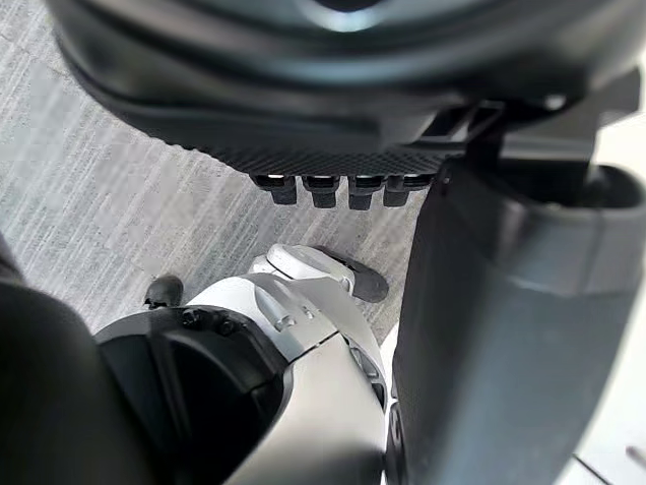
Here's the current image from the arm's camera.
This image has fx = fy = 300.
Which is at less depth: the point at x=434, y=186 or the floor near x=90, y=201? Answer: point at x=434, y=186
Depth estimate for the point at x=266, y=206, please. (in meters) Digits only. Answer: 0.616
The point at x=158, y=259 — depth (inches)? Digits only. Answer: 24.5
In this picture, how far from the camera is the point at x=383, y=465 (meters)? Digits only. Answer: 0.106
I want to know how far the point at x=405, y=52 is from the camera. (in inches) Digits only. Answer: 1.7
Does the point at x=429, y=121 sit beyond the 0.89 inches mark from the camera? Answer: yes
